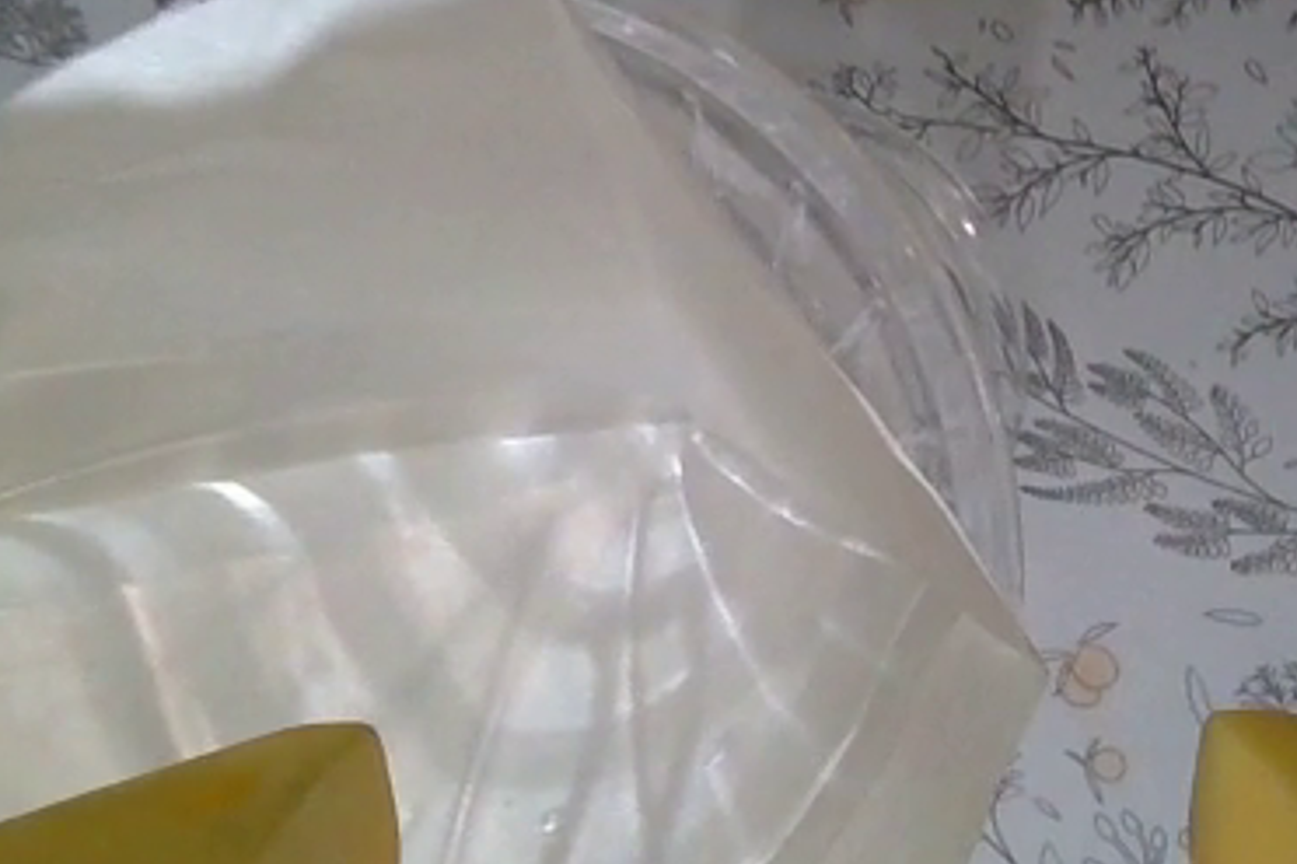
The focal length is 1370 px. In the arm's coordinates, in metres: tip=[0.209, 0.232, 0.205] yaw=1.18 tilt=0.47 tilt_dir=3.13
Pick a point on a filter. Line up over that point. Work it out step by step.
Filter: at (312, 295)
Going straight down, the gripper lands at: (954, 426)
Gap right in the picture: about -0.050 m
Gap up in the picture: about 0.033 m
Picture right, in the arm's axes = (cos(yaw), sin(yaw)) = (cos(1.18), sin(1.18)) = (0.381, 0.925)
Picture up, in the arm's axes = (-sin(yaw), cos(yaw)) = (-0.925, 0.381)
Move = gap right * picture right + gap up * picture up = -0.050 * (0.381, 0.925) + 0.033 * (-0.925, 0.381) = (-0.050, -0.034) m
Goal = tip + move = (0.209, 0.232) + (-0.050, -0.034) = (0.159, 0.198) m
Length of the move = sqrt((-0.050)^2 + (-0.034)^2) = 0.060 m
Lined up to begin with (within 0.02 m)? 0.060 >= 0.02, so no
